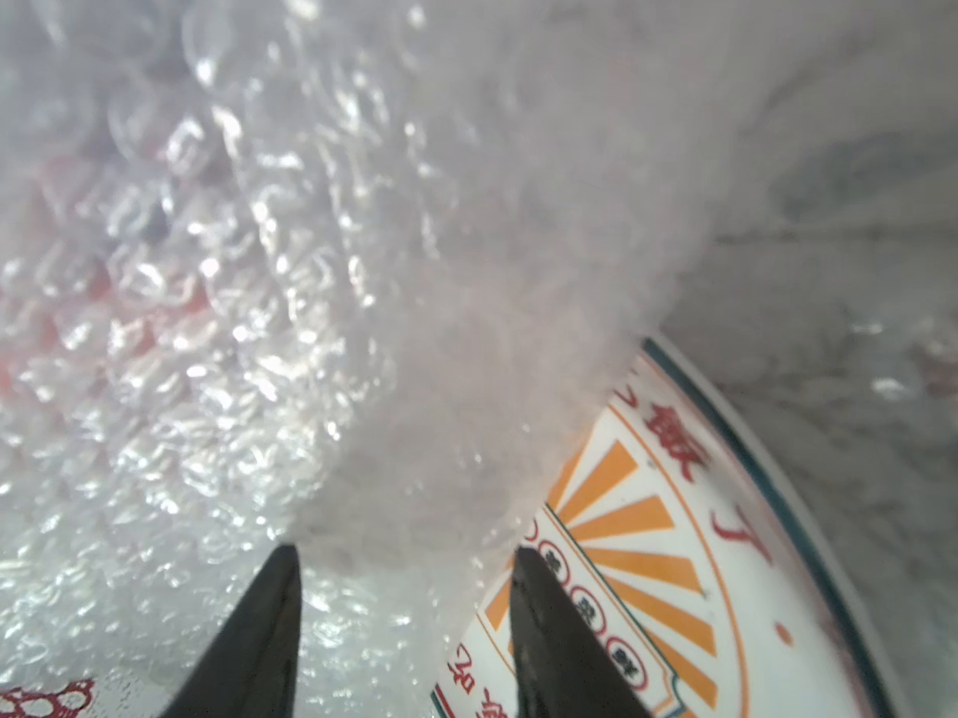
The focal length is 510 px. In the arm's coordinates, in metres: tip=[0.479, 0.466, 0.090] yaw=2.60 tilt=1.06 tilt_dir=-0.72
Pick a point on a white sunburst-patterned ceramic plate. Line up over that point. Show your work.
White sunburst-patterned ceramic plate: pixel (673, 533)
Where the gripper would land: (611, 480)
Offset right in the image: about 0.015 m
Offset up in the image: about -0.002 m
Image right, in the arm's axes = (cos(yaw), sin(yaw)) = (cos(2.60), sin(2.60)) = (-0.857, 0.516)
Image up, in the arm's axes = (-sin(yaw), cos(yaw)) = (-0.516, -0.857)
Move = offset right * image right + offset up * image up = 0.015 * (-0.857, 0.516) + (-0.002) * (-0.516, -0.857) = (-0.012, 0.009) m
New position = tip + move = (0.479, 0.466) + (-0.012, 0.009) = (0.467, 0.475) m
Distance to move = sqrt((-0.012)^2 + 0.009^2) = 0.015 m
Lined up before the move (within 0.02 m)? 0.015 < 0.02, so yes
